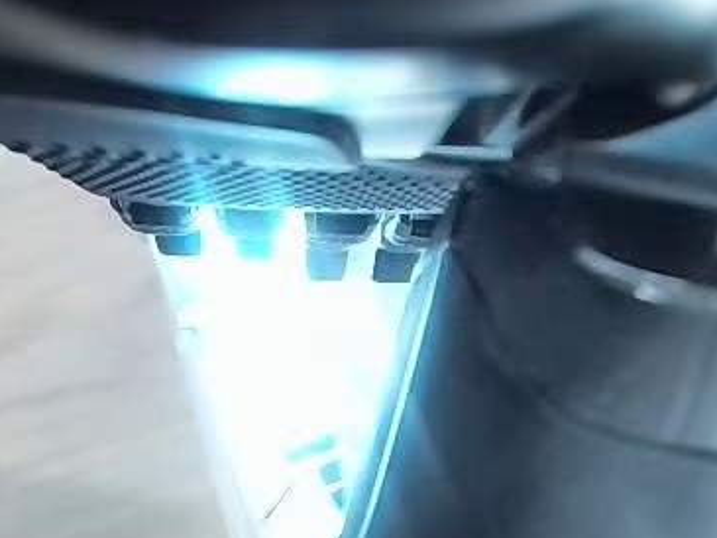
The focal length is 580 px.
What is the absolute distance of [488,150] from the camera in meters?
0.06

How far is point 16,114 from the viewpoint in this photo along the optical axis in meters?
0.05

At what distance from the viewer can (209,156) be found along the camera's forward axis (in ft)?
0.20

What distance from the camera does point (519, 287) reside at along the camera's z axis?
1.99 inches

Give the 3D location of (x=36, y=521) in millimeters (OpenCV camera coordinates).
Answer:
(-109, 85, 182)

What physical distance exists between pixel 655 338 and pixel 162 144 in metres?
0.05

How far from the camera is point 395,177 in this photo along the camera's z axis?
0.07 m

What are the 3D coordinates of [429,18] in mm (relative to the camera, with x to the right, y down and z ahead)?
(5, -18, 46)

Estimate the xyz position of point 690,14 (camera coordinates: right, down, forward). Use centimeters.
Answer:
(2.3, -1.7, 4.5)

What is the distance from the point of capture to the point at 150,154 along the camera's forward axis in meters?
0.06

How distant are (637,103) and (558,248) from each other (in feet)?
0.04

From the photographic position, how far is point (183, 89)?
0.05m

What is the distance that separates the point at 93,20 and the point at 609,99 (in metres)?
0.04

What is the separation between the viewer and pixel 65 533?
0.611ft

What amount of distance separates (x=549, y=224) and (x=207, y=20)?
0.103 ft

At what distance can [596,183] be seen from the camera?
5.2 centimetres

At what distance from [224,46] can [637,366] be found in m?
0.04
